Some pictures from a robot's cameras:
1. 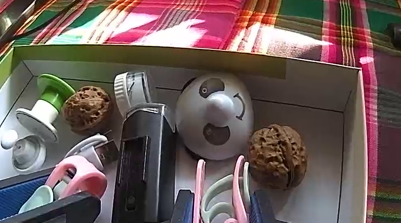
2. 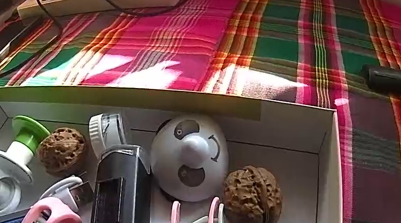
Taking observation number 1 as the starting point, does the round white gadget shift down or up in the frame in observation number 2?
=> Down.
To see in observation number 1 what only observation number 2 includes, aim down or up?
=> Up.
